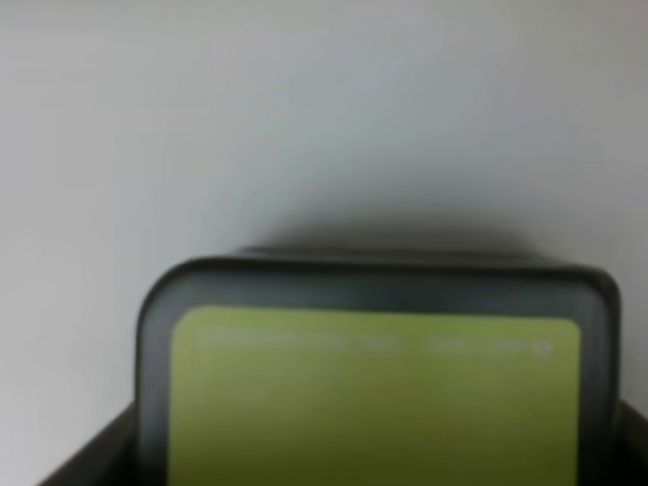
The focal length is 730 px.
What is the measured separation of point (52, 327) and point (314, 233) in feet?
0.18

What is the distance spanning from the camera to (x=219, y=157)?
14.7 cm

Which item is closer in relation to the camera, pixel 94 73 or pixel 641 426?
pixel 641 426

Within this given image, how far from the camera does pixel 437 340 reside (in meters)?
0.09

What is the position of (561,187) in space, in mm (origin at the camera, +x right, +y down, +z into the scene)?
(45, -10, 138)

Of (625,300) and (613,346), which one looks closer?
(613,346)

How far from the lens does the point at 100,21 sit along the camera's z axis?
15.2cm

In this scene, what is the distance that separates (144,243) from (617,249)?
92 mm

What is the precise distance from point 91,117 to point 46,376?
0.174 ft

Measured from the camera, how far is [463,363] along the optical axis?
0.288 feet

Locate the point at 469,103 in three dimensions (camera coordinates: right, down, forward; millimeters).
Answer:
(28, -27, 141)

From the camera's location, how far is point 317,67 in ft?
0.48

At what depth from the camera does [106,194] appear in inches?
5.91

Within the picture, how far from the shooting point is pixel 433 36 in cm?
14.3

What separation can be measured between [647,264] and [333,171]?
6.2 centimetres

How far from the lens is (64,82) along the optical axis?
15.2cm

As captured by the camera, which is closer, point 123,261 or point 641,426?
point 641,426

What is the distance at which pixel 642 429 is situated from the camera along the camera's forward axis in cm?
9.9

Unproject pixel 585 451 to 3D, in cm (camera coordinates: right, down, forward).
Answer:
(3.1, 2.5, 8.7)

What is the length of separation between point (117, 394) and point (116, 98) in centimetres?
6.0
